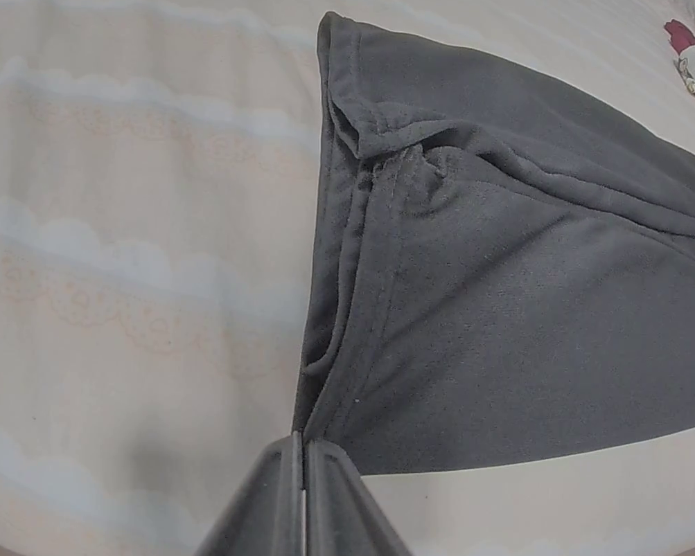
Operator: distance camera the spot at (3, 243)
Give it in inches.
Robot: 3.9 inches
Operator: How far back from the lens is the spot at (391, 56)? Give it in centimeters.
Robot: 16.3 centimeters
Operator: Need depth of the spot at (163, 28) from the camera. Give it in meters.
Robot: 0.156 meters
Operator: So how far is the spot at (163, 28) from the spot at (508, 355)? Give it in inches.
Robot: 9.1 inches
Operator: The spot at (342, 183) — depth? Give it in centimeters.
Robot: 13.4 centimeters
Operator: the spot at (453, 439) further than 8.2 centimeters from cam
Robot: Yes
